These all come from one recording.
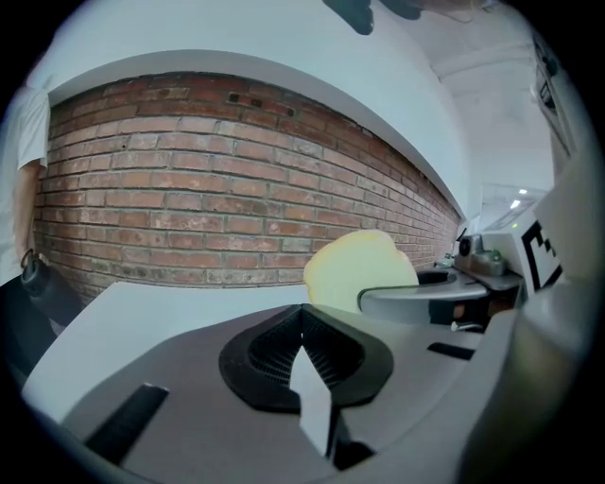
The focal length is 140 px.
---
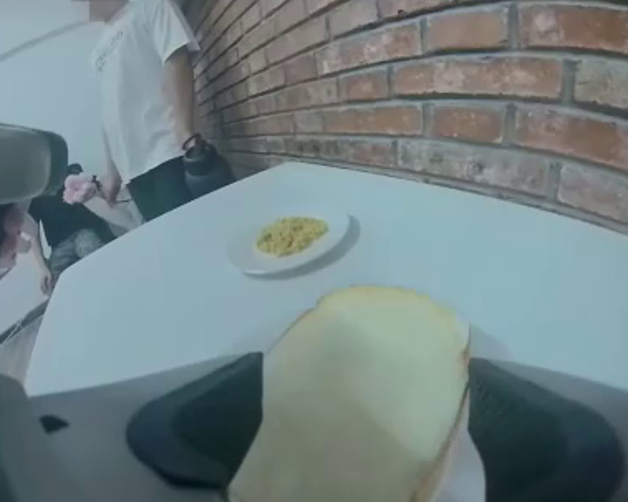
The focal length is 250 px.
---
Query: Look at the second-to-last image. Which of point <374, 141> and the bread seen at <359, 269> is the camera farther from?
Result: point <374, 141>
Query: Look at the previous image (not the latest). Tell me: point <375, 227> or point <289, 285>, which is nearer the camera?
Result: point <289, 285>
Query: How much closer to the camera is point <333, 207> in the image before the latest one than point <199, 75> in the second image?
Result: 410mm
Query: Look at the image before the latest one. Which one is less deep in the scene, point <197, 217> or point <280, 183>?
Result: point <197, 217>
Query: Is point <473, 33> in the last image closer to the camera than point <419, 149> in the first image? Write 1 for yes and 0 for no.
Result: 1
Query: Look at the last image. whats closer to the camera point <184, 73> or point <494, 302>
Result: point <494, 302>
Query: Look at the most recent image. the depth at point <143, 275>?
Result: about 334mm
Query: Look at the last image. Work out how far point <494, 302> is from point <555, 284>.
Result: about 63mm
